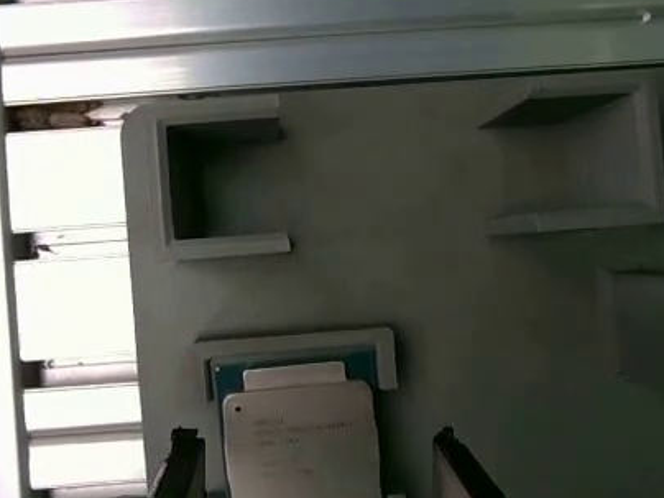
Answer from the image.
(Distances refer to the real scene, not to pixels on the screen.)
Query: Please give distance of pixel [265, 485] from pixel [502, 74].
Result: around 0.143 metres
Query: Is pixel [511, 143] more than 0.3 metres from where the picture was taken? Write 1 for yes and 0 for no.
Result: 0
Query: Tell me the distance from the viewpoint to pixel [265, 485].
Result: around 0.181 metres
